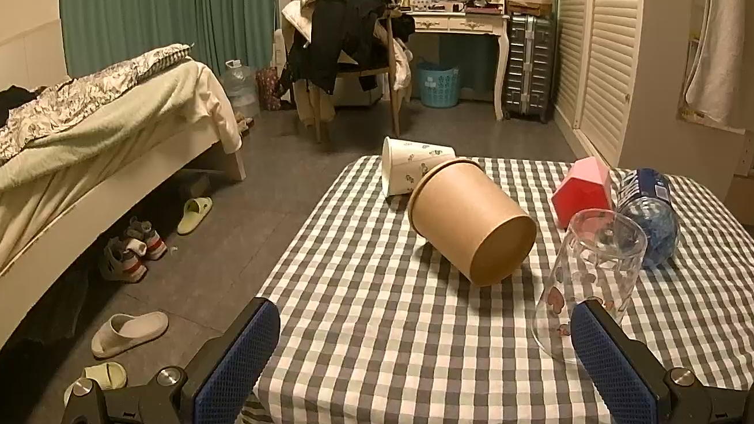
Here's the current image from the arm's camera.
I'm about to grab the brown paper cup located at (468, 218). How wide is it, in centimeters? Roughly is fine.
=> 7
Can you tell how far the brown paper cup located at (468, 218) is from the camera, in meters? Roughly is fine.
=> 0.28
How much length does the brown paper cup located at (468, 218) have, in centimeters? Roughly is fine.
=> 12
